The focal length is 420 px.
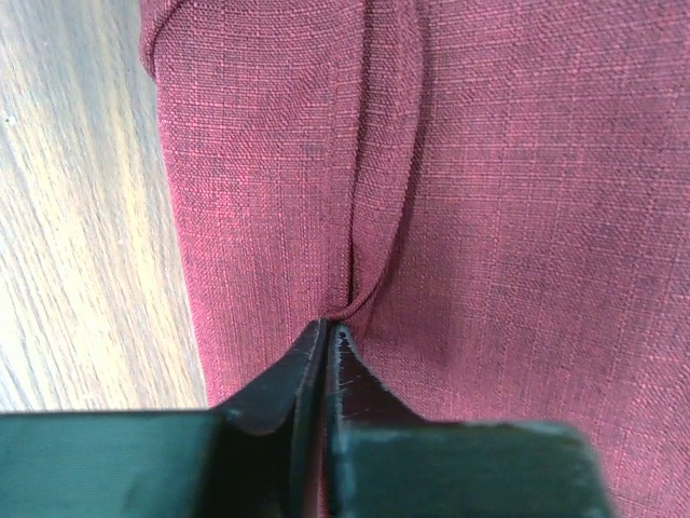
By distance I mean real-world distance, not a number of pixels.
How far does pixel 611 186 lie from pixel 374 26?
0.078 meters

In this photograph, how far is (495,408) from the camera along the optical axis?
5.61 inches

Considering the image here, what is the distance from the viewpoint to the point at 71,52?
0.516 feet

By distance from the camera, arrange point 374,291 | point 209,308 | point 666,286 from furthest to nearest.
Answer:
1. point 209,308
2. point 374,291
3. point 666,286

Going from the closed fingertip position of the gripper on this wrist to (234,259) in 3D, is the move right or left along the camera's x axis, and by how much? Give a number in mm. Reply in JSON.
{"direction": "left", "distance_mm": 34}

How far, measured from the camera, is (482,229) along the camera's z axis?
126mm

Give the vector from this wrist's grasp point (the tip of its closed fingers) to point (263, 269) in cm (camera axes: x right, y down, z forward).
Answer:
(-2.3, -2.2, 0.2)

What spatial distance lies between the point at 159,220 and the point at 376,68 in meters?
0.107

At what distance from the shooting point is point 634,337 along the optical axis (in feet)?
0.395

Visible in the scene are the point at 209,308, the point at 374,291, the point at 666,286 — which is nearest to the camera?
the point at 666,286

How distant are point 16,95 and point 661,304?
0.246 m

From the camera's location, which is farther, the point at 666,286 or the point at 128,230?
the point at 128,230

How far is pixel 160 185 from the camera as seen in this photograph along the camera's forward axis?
164 millimetres

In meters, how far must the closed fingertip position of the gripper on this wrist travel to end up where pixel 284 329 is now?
0.020

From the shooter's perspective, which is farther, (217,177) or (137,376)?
(137,376)

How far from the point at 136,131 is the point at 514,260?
0.145 meters

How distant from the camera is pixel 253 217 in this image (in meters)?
0.144

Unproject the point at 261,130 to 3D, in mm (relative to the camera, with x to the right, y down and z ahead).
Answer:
(-29, -42, 135)

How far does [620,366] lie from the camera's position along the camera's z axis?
0.408 ft

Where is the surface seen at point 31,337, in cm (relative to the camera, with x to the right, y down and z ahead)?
(-17.5, 4.1, 22.7)

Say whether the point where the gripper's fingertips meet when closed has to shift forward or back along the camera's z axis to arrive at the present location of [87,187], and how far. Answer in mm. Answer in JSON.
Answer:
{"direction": "forward", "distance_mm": 29}

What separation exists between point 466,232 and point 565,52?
53 millimetres

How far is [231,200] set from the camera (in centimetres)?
14.5

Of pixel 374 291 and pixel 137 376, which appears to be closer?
pixel 374 291

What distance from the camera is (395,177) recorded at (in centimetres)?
12.8

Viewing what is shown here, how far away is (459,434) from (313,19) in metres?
0.123

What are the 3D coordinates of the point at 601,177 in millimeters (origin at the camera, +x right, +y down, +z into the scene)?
(67, -23, 111)
